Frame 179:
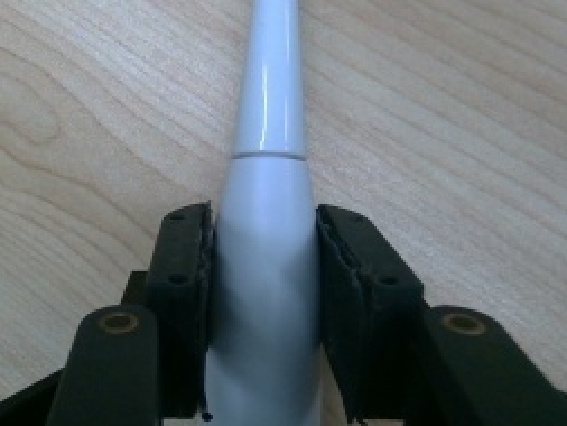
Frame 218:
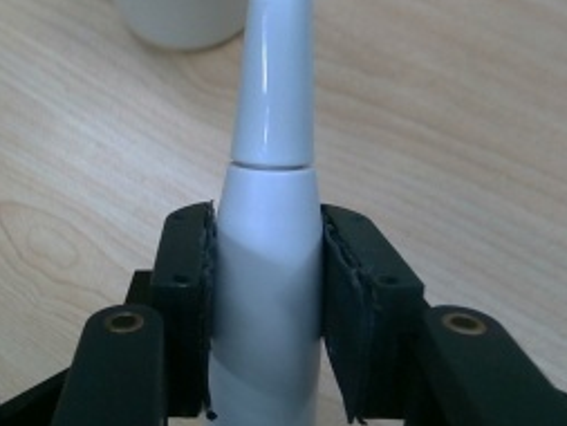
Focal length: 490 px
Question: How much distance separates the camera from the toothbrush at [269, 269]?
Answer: 3.5 in

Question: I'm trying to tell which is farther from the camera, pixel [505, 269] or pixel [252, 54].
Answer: pixel [505, 269]

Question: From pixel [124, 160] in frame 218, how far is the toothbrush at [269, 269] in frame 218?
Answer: 5.1 in

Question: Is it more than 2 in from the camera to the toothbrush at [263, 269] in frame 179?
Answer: yep

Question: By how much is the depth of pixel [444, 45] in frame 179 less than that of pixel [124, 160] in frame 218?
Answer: 3.1 in

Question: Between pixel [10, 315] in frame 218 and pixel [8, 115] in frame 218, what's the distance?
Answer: 3.5 in

